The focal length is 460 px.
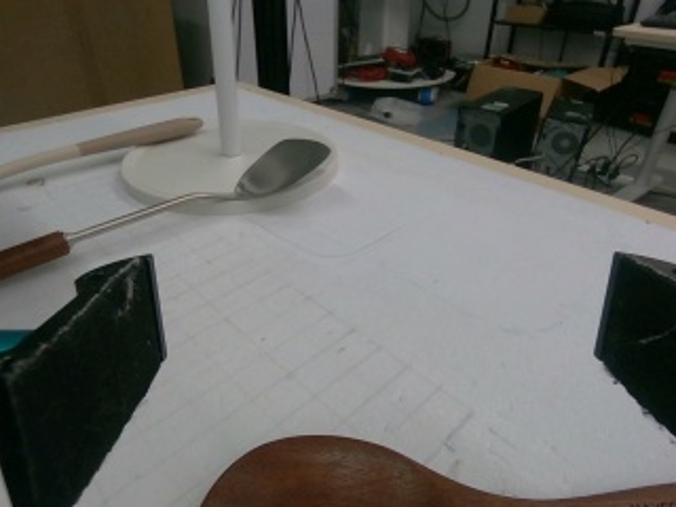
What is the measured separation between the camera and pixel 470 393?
226 mm

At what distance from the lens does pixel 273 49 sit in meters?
1.450

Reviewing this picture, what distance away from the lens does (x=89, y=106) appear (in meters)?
1.758

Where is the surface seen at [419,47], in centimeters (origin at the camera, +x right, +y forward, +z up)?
(54.9, 310.6, 139.5)

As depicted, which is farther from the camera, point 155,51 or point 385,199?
point 155,51

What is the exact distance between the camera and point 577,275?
30.9 centimetres

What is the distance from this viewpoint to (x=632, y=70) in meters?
2.362

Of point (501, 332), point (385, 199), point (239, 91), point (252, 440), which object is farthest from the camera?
point (239, 91)

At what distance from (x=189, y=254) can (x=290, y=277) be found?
0.257ft

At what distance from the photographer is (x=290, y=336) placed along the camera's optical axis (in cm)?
25.7

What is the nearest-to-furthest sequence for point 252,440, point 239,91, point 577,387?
point 252,440 → point 577,387 → point 239,91

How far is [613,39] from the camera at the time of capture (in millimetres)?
2539

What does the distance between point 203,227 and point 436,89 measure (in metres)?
2.873

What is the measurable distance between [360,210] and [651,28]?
1.398 meters

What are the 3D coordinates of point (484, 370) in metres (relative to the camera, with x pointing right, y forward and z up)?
(0.076, 0.239, -0.061)

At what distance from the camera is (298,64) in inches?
96.04

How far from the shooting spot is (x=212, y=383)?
22.9 cm

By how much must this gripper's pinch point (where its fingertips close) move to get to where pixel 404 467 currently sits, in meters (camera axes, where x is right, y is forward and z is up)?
(0.019, 0.066, -0.077)

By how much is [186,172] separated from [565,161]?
1.537 m

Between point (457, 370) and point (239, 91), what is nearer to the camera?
point (457, 370)

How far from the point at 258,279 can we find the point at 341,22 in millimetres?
2997

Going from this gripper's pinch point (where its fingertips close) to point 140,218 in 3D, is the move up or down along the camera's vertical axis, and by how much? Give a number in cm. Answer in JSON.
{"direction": "up", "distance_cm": 3.3}

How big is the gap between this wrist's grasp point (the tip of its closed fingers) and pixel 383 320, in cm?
16.2

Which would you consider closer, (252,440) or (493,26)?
(252,440)

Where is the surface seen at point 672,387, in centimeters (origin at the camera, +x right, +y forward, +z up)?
(5.3, 7.4, -2.1)

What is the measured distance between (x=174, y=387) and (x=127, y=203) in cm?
21.8

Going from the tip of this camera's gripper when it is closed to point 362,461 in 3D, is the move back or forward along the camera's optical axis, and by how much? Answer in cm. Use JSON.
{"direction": "forward", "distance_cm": 6.8}
